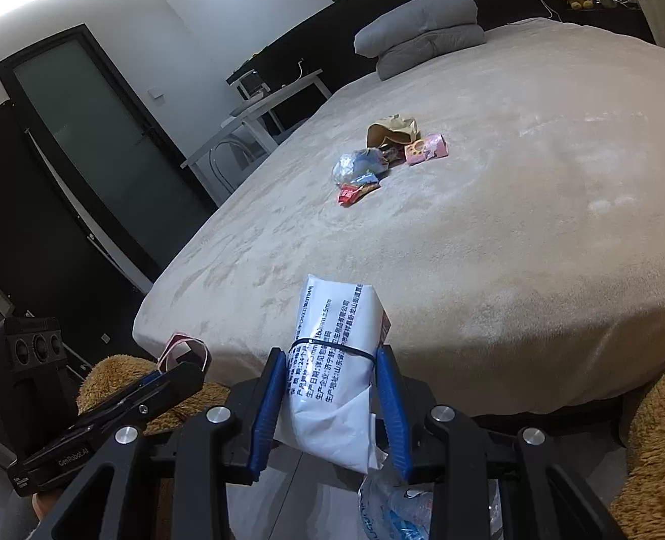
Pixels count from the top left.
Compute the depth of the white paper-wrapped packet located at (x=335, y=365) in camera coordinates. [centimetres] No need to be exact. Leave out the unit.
11
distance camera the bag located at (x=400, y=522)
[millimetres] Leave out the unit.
437
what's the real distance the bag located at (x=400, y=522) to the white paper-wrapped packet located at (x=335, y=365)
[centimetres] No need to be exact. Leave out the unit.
57
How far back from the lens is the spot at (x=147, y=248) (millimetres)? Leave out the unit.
1427
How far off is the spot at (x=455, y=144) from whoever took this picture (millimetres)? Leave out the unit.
382
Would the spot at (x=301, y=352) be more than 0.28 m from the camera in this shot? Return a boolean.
False
